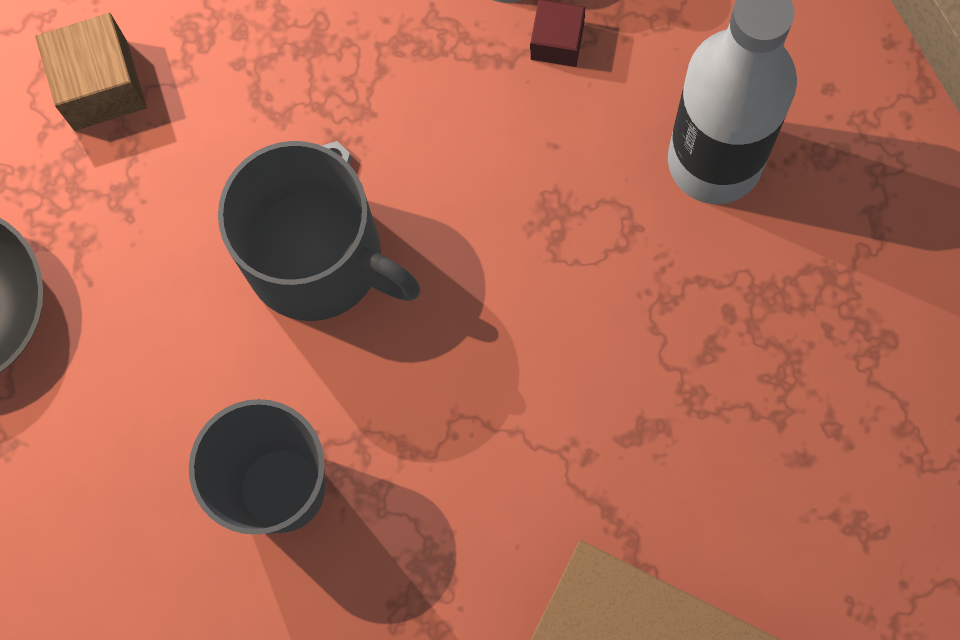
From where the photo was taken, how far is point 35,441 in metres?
1.06

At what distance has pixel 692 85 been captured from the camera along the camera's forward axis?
0.95 m

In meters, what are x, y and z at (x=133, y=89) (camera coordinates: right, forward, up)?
(-0.213, 1.070, 0.142)

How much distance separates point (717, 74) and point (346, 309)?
28.3 centimetres

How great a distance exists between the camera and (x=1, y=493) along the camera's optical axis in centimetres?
105.2

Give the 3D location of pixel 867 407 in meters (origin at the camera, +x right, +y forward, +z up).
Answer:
(0.233, 1.049, -0.053)

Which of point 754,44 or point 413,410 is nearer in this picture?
point 754,44

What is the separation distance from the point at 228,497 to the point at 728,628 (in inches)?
11.65

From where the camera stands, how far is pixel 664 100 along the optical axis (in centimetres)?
109.6

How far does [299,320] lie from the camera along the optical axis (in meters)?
1.07

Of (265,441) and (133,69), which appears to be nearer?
(265,441)

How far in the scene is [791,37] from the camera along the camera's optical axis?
3.618ft

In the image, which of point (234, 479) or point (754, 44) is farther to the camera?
point (234, 479)

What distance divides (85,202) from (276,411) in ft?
0.73

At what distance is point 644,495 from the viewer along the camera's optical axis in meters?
1.04

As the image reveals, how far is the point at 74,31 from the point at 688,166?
38.3 cm

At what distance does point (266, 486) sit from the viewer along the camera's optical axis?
1044 mm
